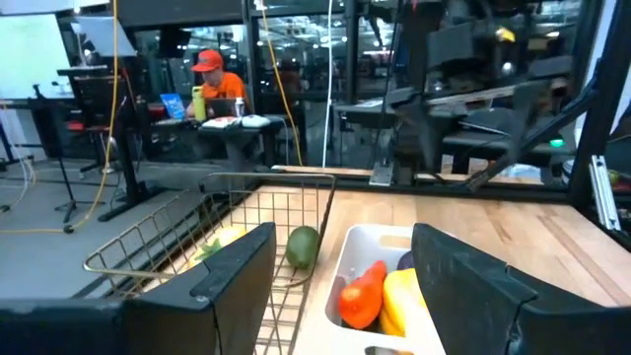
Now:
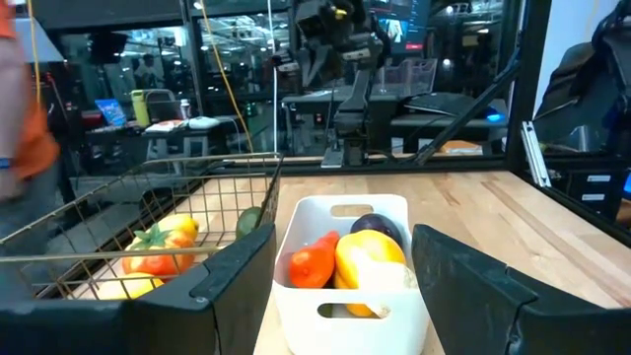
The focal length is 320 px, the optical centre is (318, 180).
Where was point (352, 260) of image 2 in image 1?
[399, 301]
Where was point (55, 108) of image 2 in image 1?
[127, 101]
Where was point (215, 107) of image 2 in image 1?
[265, 100]
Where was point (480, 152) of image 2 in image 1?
[539, 179]
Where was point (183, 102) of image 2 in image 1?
[238, 100]
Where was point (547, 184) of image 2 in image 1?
[616, 227]
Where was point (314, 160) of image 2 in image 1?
[362, 174]
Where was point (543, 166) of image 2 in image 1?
[613, 205]
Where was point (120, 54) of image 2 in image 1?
[183, 47]
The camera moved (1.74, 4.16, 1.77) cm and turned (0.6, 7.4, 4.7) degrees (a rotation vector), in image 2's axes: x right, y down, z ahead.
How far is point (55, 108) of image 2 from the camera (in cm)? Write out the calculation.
In image 1: (127, 101)
Lens distortion: small
Corrected for the turn = (127, 101) rotated by (-0.6, -7.4, -4.7) degrees = (60, 116)
Parallax in y = 116 - 108 = 8 px, too small to triangulate
Depth by eye ≈ 208.4 cm
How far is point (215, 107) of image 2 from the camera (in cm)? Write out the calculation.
In image 1: (265, 100)
Lens distortion: small
Corrected for the turn = (265, 100) rotated by (-0.6, -7.4, -4.7) degrees = (215, 108)
Parallax in y = 108 - 107 = 1 px, too small to triangulate
Depth by eye ≈ 342.4 cm
